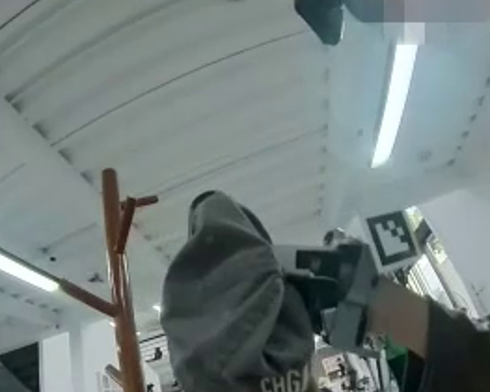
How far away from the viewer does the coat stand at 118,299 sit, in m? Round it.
Roughly 0.36 metres.
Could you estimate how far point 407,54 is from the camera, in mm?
About 1589 millimetres.
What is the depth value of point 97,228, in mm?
Maybe 2289 millimetres.
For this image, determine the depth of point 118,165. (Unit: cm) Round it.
Roughly 192 centimetres.
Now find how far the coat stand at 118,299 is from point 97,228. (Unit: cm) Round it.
I'd say 223 centimetres.
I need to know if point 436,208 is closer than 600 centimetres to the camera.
yep
